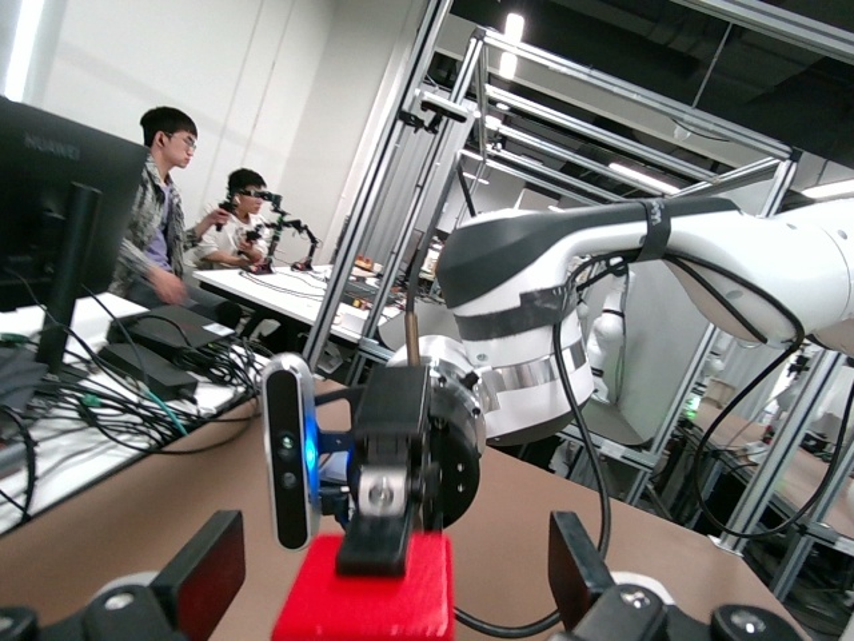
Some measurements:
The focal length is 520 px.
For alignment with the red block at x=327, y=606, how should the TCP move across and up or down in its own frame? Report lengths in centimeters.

left: 2.6 centimeters; down: 3.7 centimeters

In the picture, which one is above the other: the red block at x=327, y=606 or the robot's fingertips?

the robot's fingertips

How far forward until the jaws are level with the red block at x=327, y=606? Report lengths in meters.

0.012 meters

